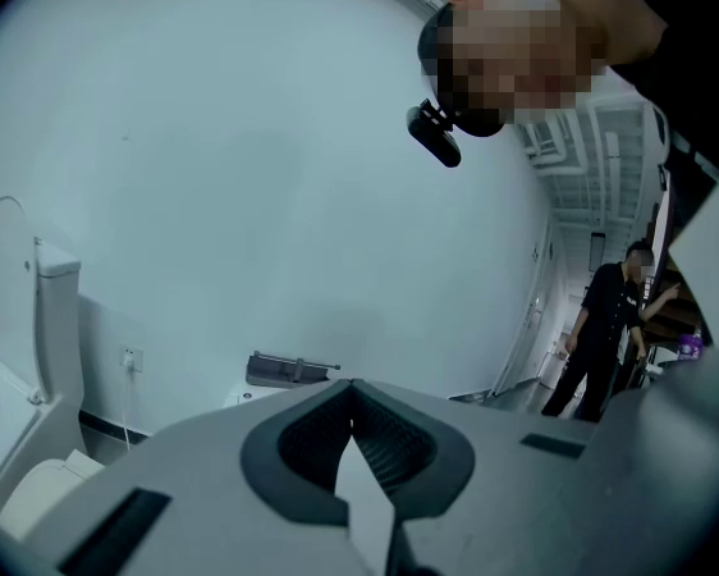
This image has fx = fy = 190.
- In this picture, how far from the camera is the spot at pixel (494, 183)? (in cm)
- Roughly 95.6 cm from the viewpoint.
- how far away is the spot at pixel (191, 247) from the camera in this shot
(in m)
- It's 0.388 m away.
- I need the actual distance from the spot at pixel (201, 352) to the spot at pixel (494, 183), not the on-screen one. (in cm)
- Looks like 159.9 cm.
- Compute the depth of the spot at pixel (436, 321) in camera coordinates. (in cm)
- Approximately 88.8 cm.
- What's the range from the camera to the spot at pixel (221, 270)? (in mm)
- Maybe 440 mm.
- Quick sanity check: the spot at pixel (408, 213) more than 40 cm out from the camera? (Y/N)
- Y
